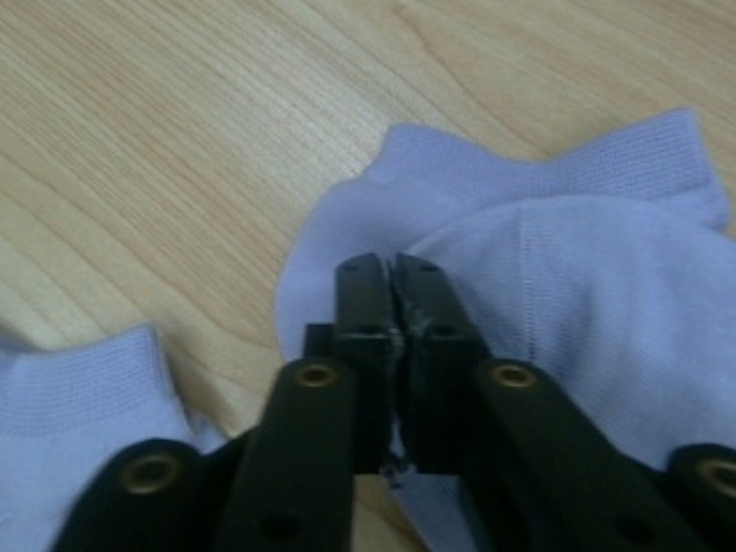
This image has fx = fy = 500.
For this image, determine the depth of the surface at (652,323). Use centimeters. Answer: Approximately 9.6 centimeters.
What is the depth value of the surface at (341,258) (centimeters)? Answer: Approximately 10.4 centimeters.
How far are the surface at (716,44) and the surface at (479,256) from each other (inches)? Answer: Approximately 3.8 inches.
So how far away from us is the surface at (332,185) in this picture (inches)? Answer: Approximately 4.9 inches.
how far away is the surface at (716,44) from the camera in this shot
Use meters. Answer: Approximately 0.137 meters.
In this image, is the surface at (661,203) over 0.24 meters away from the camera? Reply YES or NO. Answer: NO.
